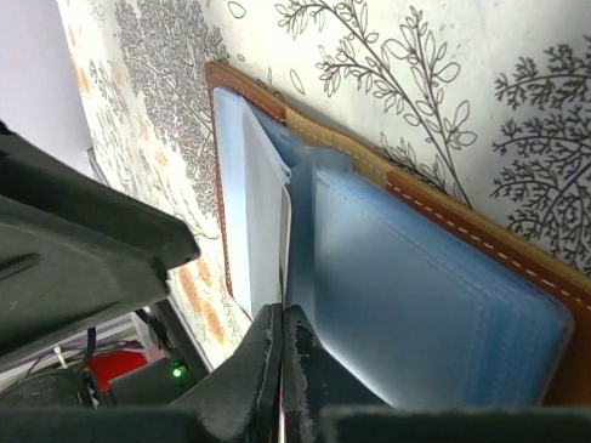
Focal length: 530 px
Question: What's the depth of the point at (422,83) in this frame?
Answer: 4.0 inches

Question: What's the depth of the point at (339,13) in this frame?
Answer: 4.6 inches

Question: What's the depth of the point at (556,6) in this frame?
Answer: 2.9 inches

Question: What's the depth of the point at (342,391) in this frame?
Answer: 3.2 inches

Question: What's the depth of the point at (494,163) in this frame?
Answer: 3.6 inches

